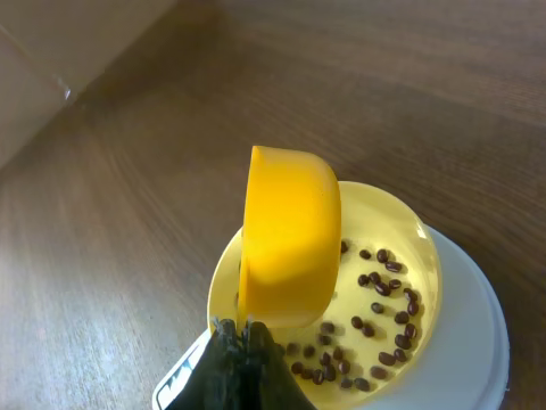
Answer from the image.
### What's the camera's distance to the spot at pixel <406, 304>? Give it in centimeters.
Approximately 20 cm

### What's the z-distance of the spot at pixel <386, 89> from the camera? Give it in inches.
Approximately 14 in

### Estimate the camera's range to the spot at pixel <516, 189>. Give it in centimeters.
Approximately 25 cm

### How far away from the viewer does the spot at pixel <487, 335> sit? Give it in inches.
Approximately 7 in

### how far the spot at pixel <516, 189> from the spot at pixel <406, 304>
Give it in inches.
Approximately 5 in

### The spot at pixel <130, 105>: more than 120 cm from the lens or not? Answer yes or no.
No

